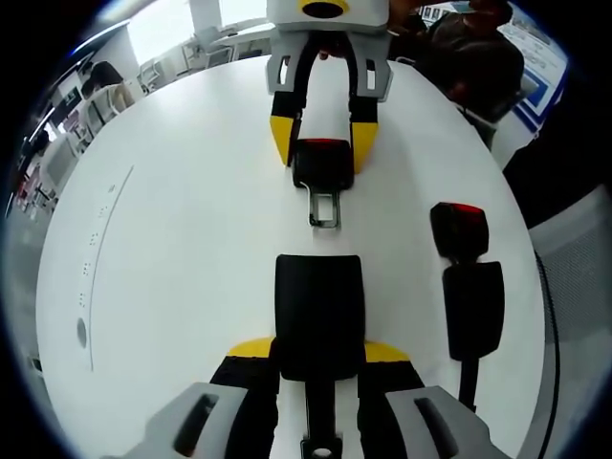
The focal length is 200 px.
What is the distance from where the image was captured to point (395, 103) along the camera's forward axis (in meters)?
0.240

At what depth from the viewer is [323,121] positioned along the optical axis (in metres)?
0.209

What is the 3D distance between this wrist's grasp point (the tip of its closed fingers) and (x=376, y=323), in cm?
4.1

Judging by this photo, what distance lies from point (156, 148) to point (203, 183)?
15.1 cm

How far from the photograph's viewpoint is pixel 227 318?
0.421 ft

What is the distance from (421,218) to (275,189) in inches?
5.09

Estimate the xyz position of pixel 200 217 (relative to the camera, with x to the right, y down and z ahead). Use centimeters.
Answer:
(-10.2, -2.4, 15.9)

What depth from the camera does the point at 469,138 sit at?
0.729 feet

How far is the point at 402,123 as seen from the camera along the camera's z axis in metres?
0.216

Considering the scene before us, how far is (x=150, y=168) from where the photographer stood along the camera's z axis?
0.189m

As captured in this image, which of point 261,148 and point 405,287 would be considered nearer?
point 405,287

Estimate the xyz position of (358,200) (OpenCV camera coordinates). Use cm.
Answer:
(3.6, -3.7, 16.5)

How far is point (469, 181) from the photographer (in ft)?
0.598

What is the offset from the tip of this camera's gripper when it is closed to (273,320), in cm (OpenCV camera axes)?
(-3.2, -0.7, 1.3)

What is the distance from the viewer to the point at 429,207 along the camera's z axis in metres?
0.164

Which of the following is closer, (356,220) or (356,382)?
(356,382)

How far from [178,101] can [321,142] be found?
377 mm

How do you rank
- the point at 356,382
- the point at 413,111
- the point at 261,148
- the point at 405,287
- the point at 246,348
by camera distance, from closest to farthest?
the point at 246,348
the point at 356,382
the point at 405,287
the point at 261,148
the point at 413,111

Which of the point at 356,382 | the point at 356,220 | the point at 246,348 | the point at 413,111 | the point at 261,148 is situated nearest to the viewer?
the point at 246,348

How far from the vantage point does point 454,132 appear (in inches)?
8.76

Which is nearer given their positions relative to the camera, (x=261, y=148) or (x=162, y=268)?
(x=162, y=268)

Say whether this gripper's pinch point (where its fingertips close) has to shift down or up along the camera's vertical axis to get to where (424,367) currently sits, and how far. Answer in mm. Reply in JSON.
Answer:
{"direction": "down", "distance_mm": 33}

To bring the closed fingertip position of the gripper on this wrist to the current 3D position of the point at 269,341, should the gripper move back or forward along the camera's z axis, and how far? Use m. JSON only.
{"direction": "back", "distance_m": 0.021}

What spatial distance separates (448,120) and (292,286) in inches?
13.94

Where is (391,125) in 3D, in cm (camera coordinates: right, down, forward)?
(9.6, -15.0, 21.1)

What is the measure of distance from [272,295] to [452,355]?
144mm

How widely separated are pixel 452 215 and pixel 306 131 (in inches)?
6.72
